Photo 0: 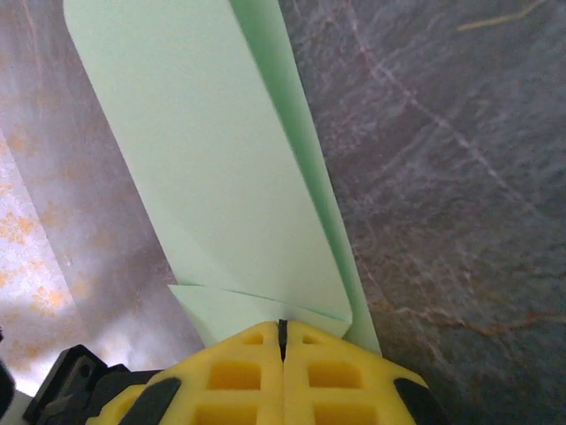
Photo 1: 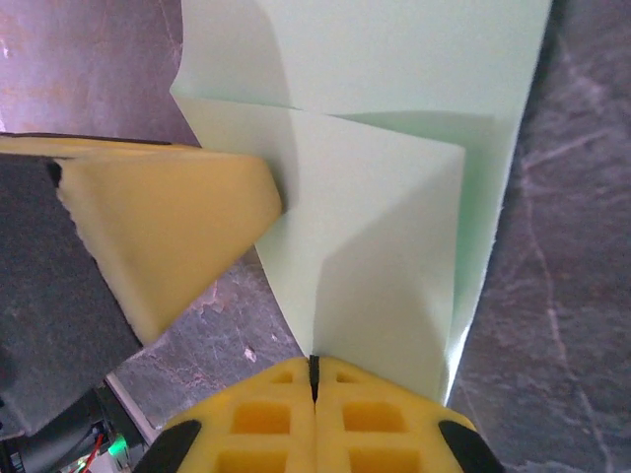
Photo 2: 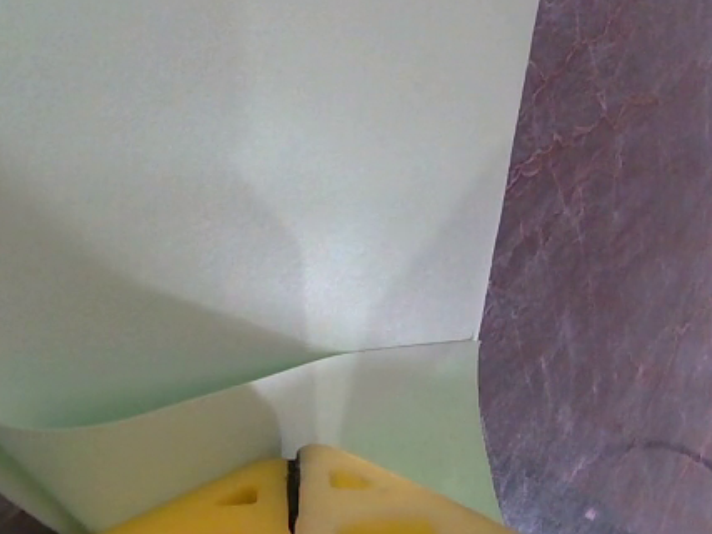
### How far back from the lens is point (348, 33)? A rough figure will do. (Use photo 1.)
7 centimetres

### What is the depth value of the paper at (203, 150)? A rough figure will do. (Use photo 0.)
9 centimetres

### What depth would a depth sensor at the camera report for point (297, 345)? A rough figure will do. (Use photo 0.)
8 centimetres

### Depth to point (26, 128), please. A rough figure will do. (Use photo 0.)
35 centimetres

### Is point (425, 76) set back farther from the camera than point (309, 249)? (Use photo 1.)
No

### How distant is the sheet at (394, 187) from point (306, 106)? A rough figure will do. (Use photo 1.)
3 centimetres

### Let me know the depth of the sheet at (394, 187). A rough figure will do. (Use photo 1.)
7 centimetres

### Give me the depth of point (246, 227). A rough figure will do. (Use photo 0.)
9 centimetres

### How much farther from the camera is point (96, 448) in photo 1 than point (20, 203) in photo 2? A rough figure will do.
27 centimetres

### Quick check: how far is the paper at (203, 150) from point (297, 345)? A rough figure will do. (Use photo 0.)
6 centimetres

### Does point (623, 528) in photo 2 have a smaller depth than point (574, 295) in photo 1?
No

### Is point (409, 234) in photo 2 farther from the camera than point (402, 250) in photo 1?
Yes

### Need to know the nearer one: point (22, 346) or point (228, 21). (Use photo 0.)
Point (228, 21)

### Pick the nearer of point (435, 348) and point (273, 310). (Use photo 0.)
Point (435, 348)

